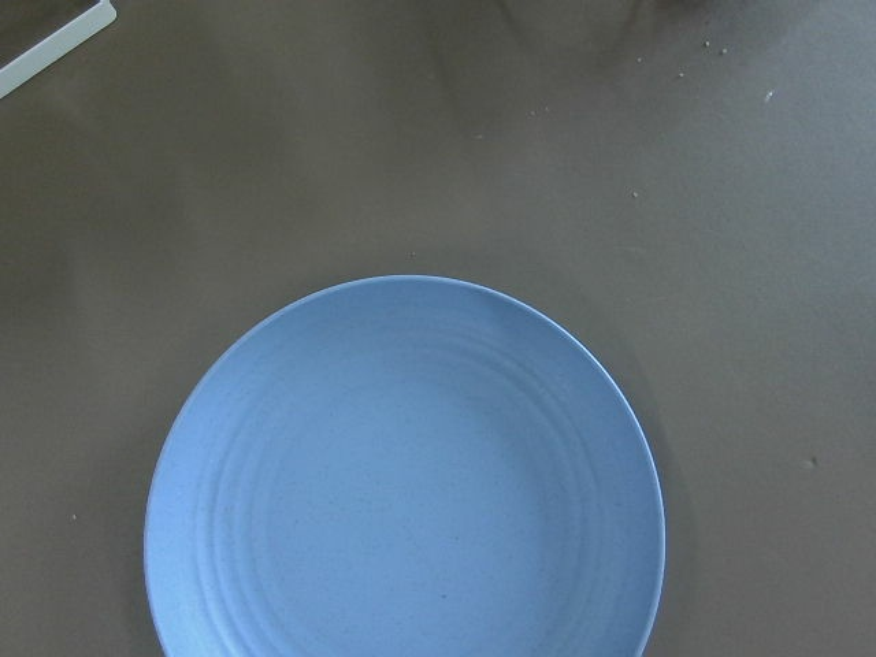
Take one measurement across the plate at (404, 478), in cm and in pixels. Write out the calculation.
True span ≈ 22.3 cm
Opposite edges: (156, 466), (654, 466)
Span in pixels = 654 - 156 = 498 px
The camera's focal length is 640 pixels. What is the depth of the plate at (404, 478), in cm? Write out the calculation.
Depth = focal length * true span / span in pixels = 640 * 22.3 / 498 = 28.7 cm
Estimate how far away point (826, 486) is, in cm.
31.6
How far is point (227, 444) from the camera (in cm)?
29.4
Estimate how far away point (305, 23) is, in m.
0.345
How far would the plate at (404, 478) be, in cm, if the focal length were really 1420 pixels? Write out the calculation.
Depth = focal length * true span / span in pixels = 1420 * 22.3 / 498 = 63.6 cm
